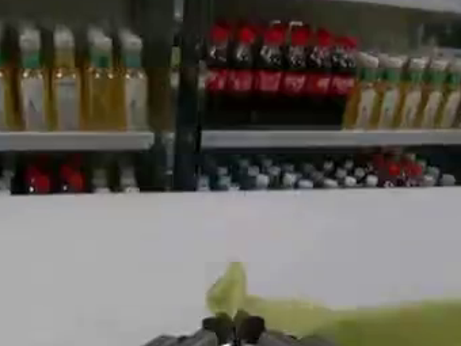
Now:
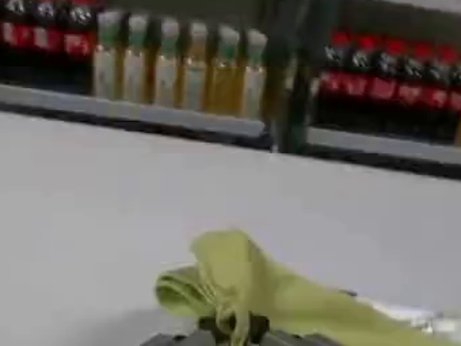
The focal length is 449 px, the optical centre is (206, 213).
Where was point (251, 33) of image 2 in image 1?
[124, 36]
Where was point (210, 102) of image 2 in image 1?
[90, 119]
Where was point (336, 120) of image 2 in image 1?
[228, 119]
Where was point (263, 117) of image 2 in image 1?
[151, 126]
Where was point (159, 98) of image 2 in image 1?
[29, 122]
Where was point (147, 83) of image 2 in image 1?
[12, 107]
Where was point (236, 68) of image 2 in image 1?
[114, 77]
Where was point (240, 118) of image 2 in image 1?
[126, 132]
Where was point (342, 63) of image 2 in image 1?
[225, 59]
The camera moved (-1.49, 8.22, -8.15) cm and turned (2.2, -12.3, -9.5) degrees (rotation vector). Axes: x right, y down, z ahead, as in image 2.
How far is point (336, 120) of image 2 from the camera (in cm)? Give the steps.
Same point in image 1: (228, 119)
Lens distortion: small
Corrected for the turn = (228, 119) rotated by (-2.2, 12.3, 9.5) degrees = (341, 147)
Shift in y = 147 − 120 = 27 px
Pixels from centre = 147 − 213 = -66 px
Depth = (focal length × move down − pixels from centre × move ahead) / shift = (449 × 8.22 − (-66) × (-8.15)) / 27 = (3690.78 − 537.9) / 27 = 3152.88 / 27 = 116.8 cm
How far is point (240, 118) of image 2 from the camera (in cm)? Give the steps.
Same point in image 1: (126, 132)
Lens distortion: small
Corrected for the turn = (126, 132) rotated by (-2.2, 12.3, 9.5) degrees = (236, 147)
Shift in y = 147 − 118 = 29 px
Pixels from centre = 147 − 213 = -66 px
Depth = (focal length × move down − pixels from centre × move ahead) / shift = (449 × 8.22 − (-66) × (-8.15)) / 29 = (3690.78 − 537.9) / 29 = 3152.88 / 29 = 108.7 cm
